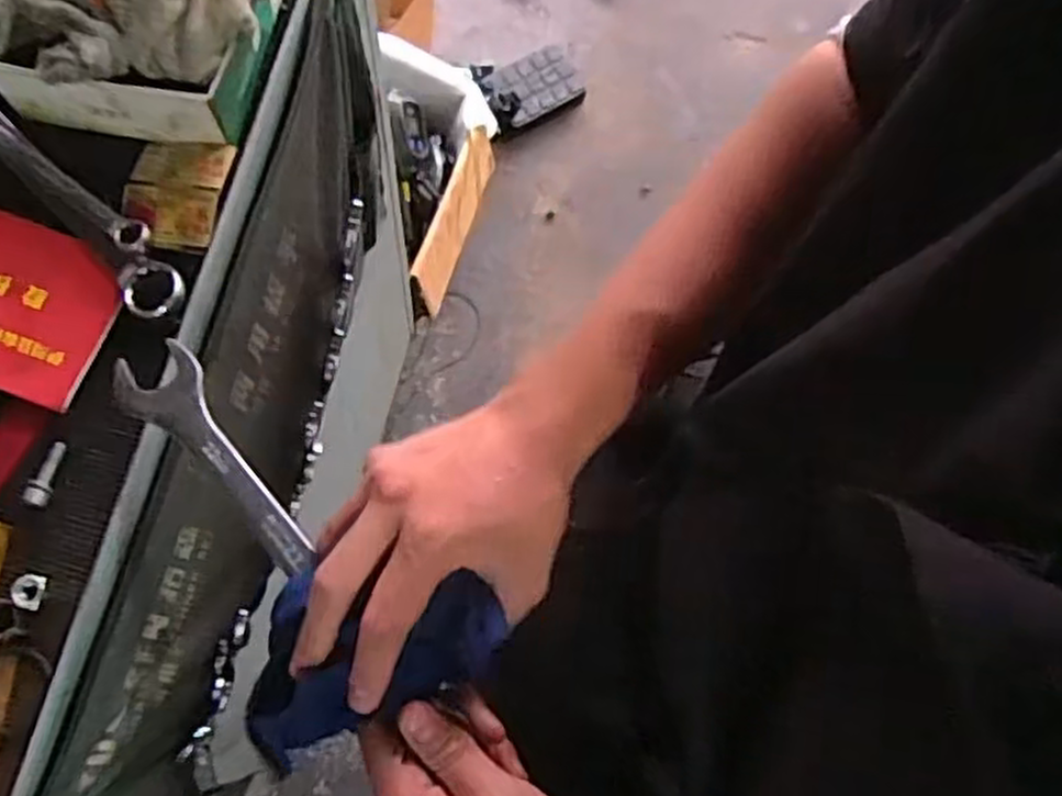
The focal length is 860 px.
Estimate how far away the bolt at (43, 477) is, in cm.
47.1
